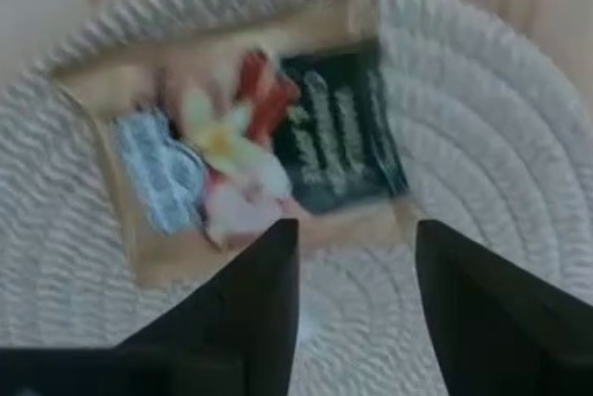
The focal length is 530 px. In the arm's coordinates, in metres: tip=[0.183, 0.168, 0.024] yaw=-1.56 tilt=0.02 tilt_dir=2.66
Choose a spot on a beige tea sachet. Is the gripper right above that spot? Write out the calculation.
Beige tea sachet: pixel (250, 144)
Where the gripper would land: (352, 183)
Error right in the picture ≈ -0.024 m
Error up in the picture ≈ 0.012 m
Picture right, in the arm's axes = (cos(yaw), sin(yaw)) = (cos(-1.56), sin(-1.56)) = (0.011, -1.000)
Picture up, in the arm's axes = (-sin(yaw), cos(yaw)) = (1.000, 0.011)
Move = error right × picture right + error up × picture up = -0.024 × (0.011, -1.000) + 0.012 × (1.000, 0.011) = (0.012, 0.024) m
Goal = tip + move = (0.183, 0.168) + (0.012, 0.024) = (0.195, 0.192) m
Length of the move = √(0.012² + 0.024²) = 0.027 m
Lined up (within 0.02 m)? 0.027 ≥ 0.02, so no
